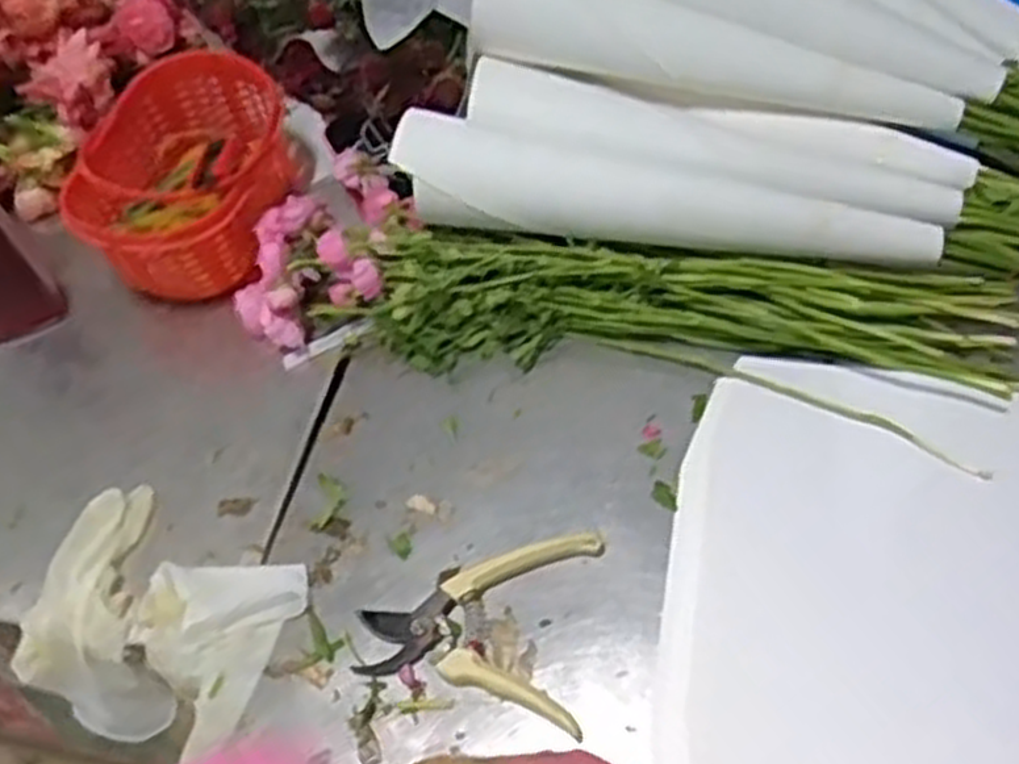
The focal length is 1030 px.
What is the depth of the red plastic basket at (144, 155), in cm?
83.2
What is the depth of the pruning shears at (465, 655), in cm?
67.4
